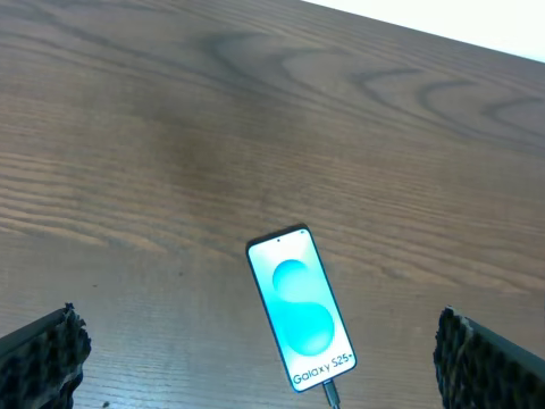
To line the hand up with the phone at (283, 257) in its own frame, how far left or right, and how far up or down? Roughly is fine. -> Go 0.02 m right and 0.15 m down.
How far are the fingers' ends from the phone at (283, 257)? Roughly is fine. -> The fingertips are 0.30 m from the phone.
